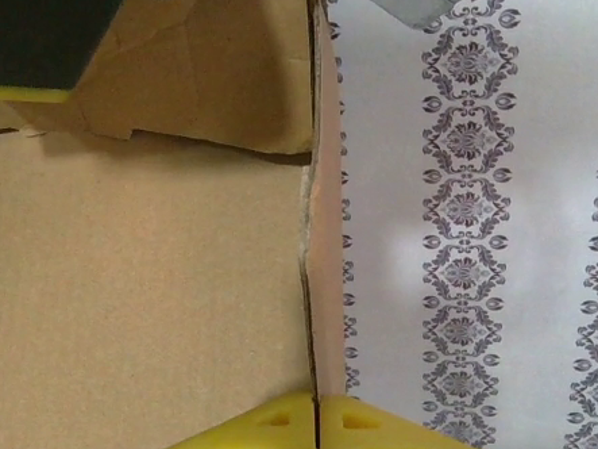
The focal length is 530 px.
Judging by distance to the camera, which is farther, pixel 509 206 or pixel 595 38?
pixel 509 206

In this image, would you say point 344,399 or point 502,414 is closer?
point 344,399

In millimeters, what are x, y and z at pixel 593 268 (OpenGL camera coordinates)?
(247, -37, -437)

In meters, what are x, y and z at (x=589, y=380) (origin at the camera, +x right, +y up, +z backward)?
(0.265, -0.143, -0.477)

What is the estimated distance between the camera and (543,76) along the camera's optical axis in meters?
0.390

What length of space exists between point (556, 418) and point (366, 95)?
13.96 inches

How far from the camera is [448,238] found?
1.493 ft

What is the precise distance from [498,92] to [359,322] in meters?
0.240

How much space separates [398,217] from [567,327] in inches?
7.11

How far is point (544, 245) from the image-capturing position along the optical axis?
43.9cm

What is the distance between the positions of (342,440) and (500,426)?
1.679 ft

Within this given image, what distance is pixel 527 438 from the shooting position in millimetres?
515

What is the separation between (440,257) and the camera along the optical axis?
46.3cm

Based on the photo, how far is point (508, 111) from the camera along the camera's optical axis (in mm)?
405

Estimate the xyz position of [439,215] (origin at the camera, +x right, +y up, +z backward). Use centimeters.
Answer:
(11.9, 0.8, -44.9)

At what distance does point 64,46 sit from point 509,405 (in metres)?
0.521

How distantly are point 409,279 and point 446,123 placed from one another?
0.143 m

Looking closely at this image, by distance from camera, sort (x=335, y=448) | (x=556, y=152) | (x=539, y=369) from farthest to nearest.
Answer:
(x=539, y=369) → (x=556, y=152) → (x=335, y=448)

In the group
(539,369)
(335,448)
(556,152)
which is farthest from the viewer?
(539,369)

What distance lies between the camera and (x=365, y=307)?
49.8 cm

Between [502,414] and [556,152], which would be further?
[502,414]

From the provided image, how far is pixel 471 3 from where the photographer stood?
382 mm

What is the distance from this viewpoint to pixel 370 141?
1.433 feet
